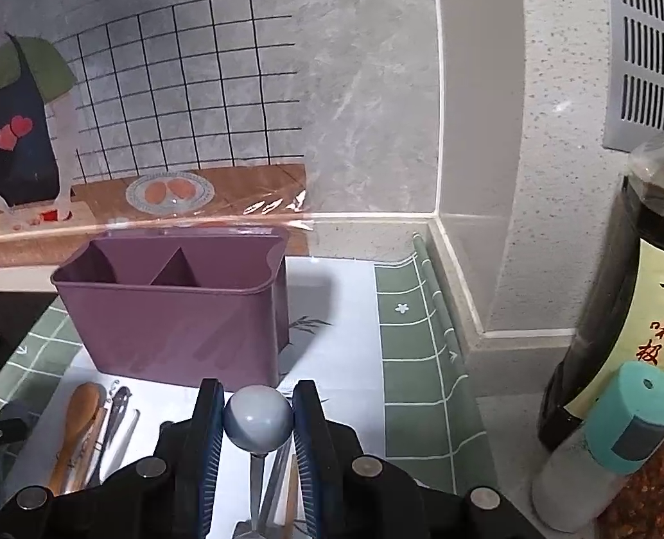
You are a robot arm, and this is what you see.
(1) Between the surface at (33, 70) and the surface at (393, 154), how far is it? (in inches) Digits only.
Solution: 17.6
(2) closest to cam between the surface at (83, 39) and the surface at (532, 84)?
Solution: surface at (532, 84)
(3) delta depth the surface at (426, 82) vs the surface at (589, 233)? (in inches) Digits only.
Solution: 5.3
(4) The surface at (280, 173) — depth? (in inches) Digits only.
Solution: 16.8
